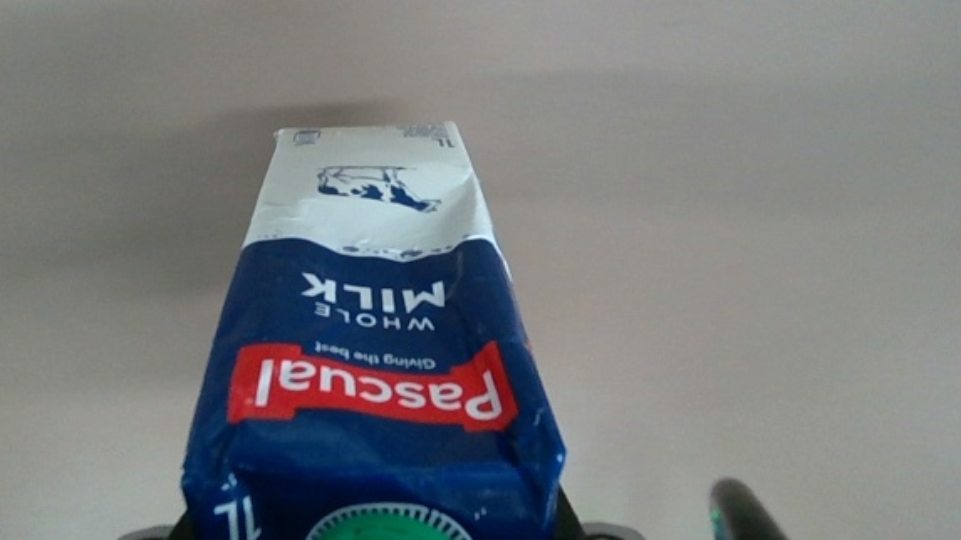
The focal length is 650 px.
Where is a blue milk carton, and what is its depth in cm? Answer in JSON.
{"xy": [369, 478], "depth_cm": 10.4}
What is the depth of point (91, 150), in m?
0.387
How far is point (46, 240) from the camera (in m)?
0.414
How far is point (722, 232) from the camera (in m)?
0.427
